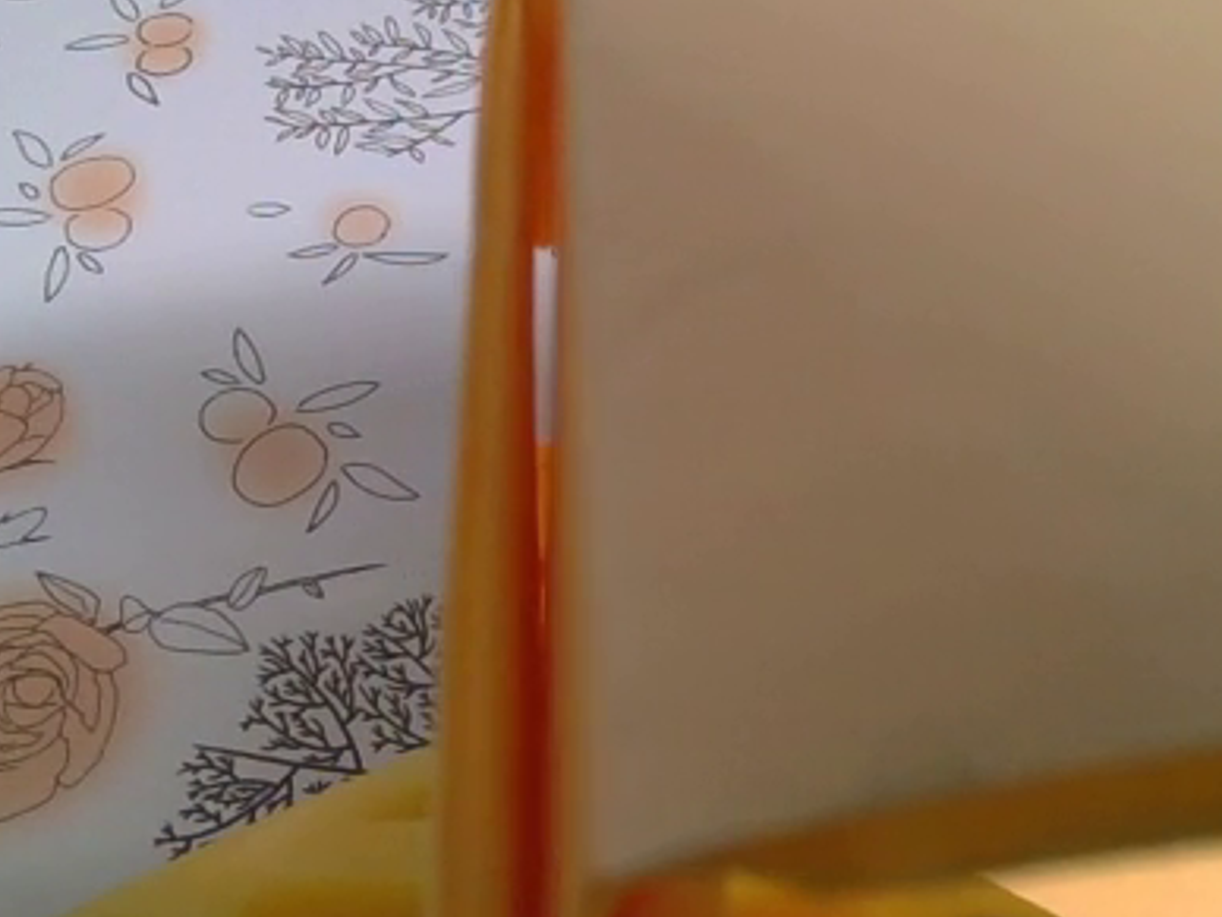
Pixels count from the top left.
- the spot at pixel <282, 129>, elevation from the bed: 0.0 inches
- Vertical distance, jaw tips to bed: 1.6 inches
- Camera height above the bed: 5.4 inches
